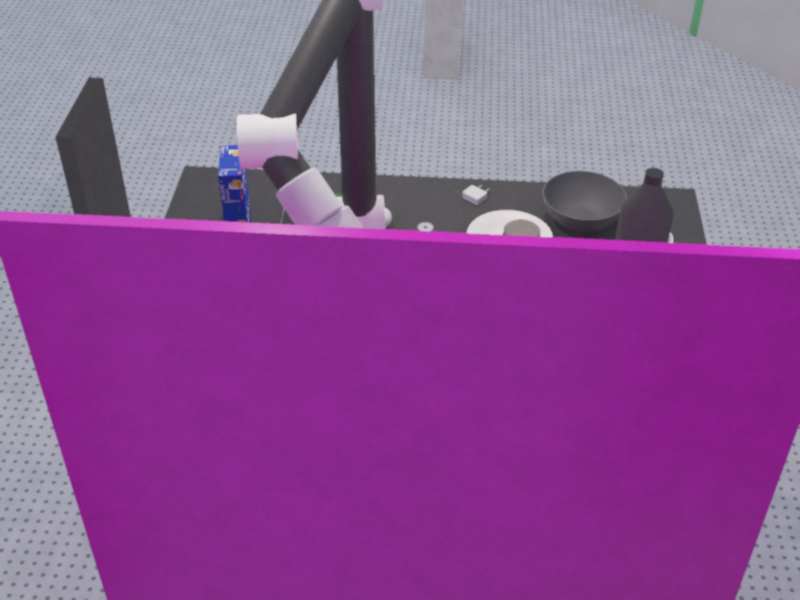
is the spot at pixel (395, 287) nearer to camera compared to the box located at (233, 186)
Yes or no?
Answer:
yes
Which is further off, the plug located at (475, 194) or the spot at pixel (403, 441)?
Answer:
plug located at (475, 194)
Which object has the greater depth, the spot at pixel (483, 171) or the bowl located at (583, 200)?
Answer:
spot at pixel (483, 171)
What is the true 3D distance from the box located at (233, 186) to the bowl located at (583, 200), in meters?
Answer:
0.72
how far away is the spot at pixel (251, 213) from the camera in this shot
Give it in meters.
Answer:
2.21
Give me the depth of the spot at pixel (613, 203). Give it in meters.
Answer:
2.19
